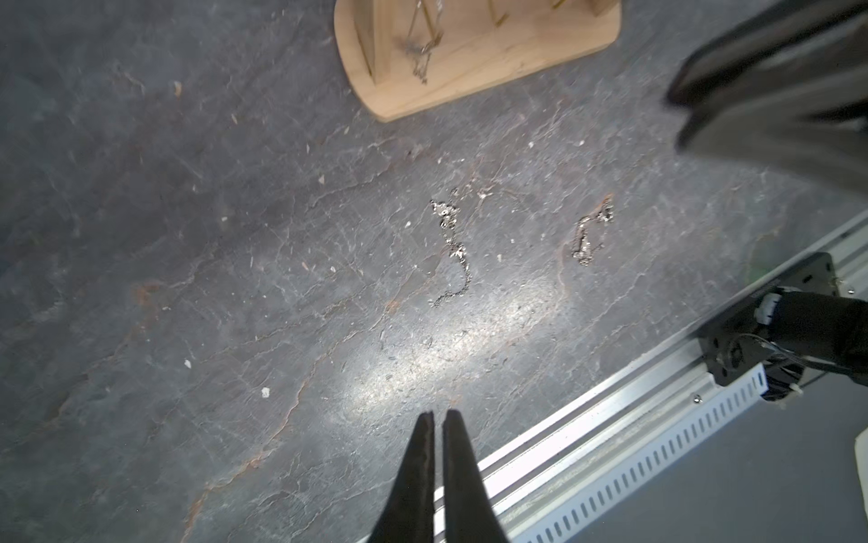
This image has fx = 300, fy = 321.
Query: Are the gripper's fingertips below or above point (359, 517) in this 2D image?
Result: above
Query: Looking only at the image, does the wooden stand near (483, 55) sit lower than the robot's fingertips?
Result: no
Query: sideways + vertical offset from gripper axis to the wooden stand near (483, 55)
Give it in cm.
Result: 3.8 centimeters right and 11.8 centimeters up
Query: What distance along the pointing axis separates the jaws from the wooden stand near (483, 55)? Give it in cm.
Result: 23.6 centimeters
